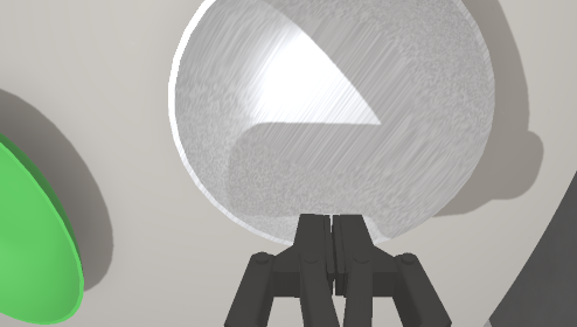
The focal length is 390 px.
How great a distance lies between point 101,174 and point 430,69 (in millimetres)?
197

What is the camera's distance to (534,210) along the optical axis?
219mm

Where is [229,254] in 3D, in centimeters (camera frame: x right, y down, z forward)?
(-3.9, 5.9, 24.4)

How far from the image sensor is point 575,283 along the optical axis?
50.7cm

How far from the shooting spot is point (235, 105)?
0.189 m

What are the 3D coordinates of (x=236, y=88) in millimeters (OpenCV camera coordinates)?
(-25, -37, 185)

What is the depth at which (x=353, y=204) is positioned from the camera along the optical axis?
0.205 meters

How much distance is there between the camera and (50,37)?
18.0cm

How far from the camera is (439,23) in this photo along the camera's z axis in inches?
6.05

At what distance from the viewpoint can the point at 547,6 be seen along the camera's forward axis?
0.159 metres

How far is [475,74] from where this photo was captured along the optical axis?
157 mm

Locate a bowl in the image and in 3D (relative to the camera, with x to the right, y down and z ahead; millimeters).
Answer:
[331, 91], at (21, -35, 186)
